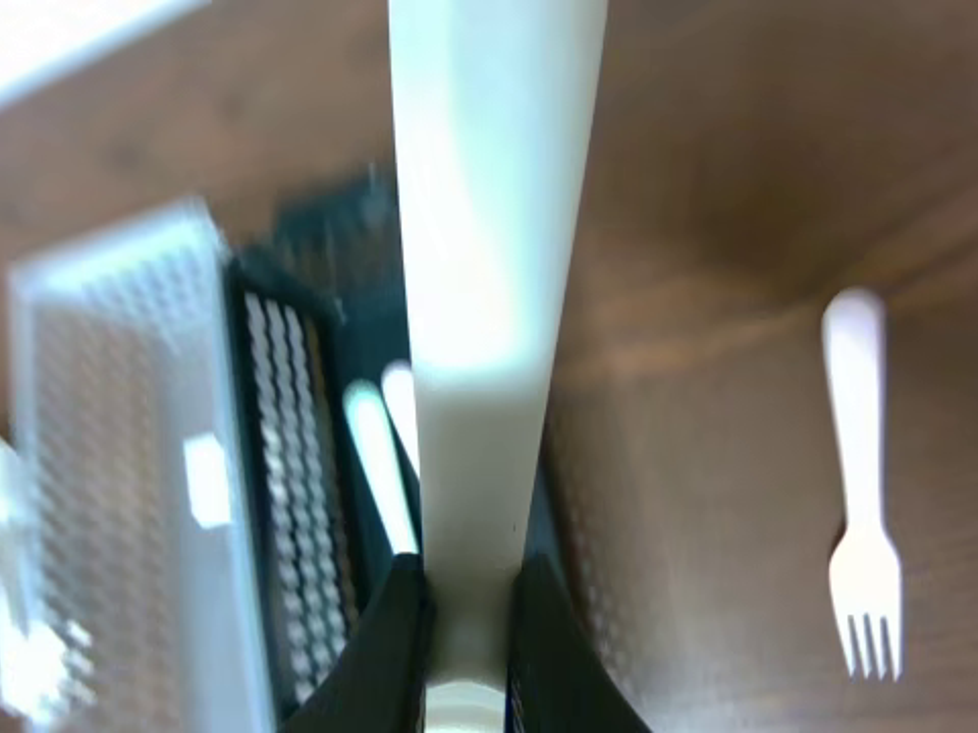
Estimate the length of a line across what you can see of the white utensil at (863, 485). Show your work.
True size ≈ 16.6 cm
Opposite edges: (858, 289), (868, 676)
Size in the image = sqrt((868 - 858)^2 + (676 - 289)^2) = 387 px
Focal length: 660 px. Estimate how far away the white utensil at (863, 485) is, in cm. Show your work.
Distance from the camera = focal length * true size / size in the image = 660 * 16.6 / 387 = 28.3 cm
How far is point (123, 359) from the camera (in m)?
0.382
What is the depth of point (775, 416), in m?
0.300
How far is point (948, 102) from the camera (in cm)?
30.1
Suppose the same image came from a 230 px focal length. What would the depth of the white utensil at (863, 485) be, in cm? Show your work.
Distance from the camera = focal length * true size / size in the image = 230 * 16.6 / 387 = 9.9 cm
